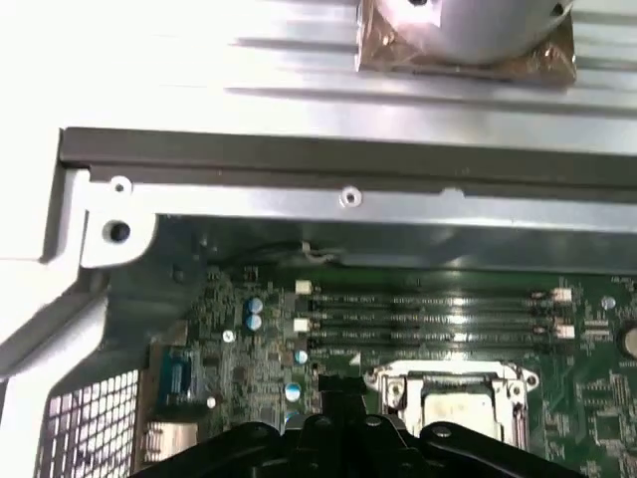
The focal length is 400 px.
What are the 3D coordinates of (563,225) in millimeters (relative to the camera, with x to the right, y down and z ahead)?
(57, -4, 90)

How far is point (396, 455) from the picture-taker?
0.094 m

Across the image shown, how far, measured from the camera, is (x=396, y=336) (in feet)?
0.759

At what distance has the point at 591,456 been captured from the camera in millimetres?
226

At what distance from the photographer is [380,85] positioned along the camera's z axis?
0.282 m

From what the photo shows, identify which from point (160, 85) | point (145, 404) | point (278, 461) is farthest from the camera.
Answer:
point (160, 85)

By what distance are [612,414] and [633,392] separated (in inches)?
0.75

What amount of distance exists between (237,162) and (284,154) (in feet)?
0.034

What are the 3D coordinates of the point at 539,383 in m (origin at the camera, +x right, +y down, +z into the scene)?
(0.132, 0.083, 0.232)

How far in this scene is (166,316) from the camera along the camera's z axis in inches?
6.25

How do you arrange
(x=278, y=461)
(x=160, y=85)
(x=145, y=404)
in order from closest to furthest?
(x=278, y=461)
(x=145, y=404)
(x=160, y=85)

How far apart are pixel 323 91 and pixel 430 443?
0.773 feet

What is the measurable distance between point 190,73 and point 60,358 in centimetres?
23.3

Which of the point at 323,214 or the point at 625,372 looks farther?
the point at 625,372

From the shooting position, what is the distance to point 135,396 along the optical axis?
184mm

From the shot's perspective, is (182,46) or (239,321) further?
(182,46)

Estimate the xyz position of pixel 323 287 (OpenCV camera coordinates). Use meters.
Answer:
(0.003, 0.026, 0.233)

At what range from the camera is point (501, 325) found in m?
0.235

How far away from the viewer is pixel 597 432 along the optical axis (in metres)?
0.229

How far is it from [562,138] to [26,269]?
328 millimetres

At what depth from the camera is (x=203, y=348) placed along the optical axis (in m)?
0.226

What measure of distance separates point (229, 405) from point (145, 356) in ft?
0.190

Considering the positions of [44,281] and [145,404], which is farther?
[145,404]
